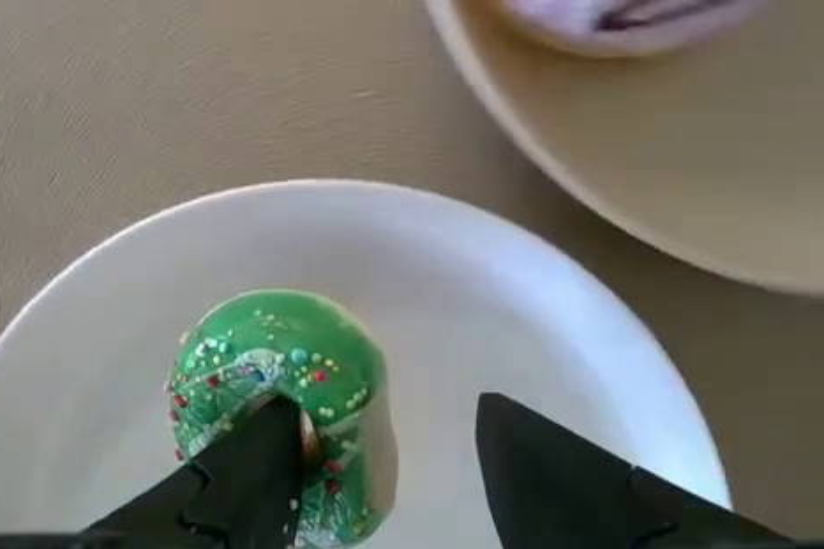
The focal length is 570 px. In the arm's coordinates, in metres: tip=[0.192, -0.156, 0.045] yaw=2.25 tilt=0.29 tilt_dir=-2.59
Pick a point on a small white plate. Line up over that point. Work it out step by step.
Small white plate: pixel (539, 300)
Where the gripper would land: (401, 423)
Error right in the picture ≈ 0.037 m
Error up in the picture ≈ 0.023 m
Picture right, in the arm's axes = (cos(yaw), sin(yaw)) = (cos(2.25), sin(2.25)) = (-0.628, 0.778)
Picture up, in the arm's axes = (-sin(yaw), cos(yaw)) = (-0.778, -0.628)
Move = error right × picture right + error up × picture up = 0.037 × (-0.628, 0.778) + 0.023 × (-0.778, -0.628) = (-0.041, 0.014) m
Target = tip + move = (0.192, -0.156) + (-0.041, 0.014) = (0.151, -0.142) m
Distance to move = √((-0.041)² + 0.014²) = 0.043 m
Lined up before moving (within 0.02 m)? 0.043 ≥ 0.02, so no
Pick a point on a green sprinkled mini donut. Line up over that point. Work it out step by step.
Green sprinkled mini donut: pixel (283, 371)
Where the gripper would land: (401, 423)
Error right in the picture ≈ -0.021 m
Error up in the picture ≈ 0.012 m
Picture right, in the arm's axes = (cos(yaw), sin(yaw)) = (cos(2.25), sin(2.25)) = (-0.628, 0.778)
Picture up, in the arm's axes = (-sin(yaw), cos(yaw)) = (-0.778, -0.628)
Move = error right × picture right + error up × picture up = -0.021 × (-0.628, 0.778) + 0.012 × (-0.778, -0.628) = (0.004, -0.024) m
Target = tip + move = (0.192, -0.156) + (0.004, -0.024) = (0.196, -0.180) m
Distance to move = √(0.004² + (-0.024)²) = 0.024 m
Lined up before moving (within 0.02 m)? 0.024 ≥ 0.02, so no
